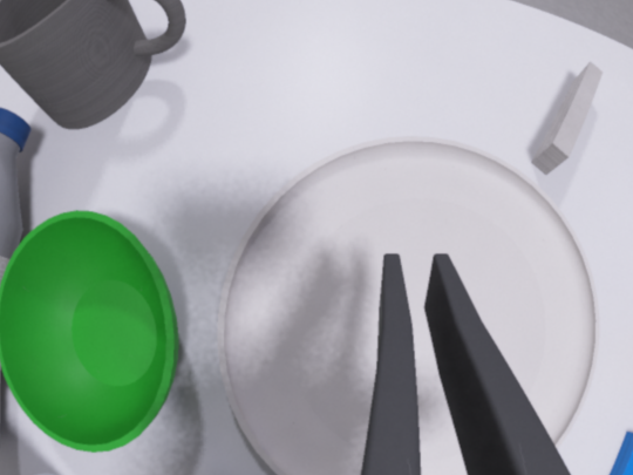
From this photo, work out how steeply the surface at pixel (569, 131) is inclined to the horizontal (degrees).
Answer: 0 deg
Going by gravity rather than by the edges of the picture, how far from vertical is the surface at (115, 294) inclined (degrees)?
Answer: 90 deg
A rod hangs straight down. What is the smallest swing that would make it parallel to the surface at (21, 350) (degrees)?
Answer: 21 deg
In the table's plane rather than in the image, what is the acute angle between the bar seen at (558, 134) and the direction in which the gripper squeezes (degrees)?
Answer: 52 deg
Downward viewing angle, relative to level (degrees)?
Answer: 75 deg
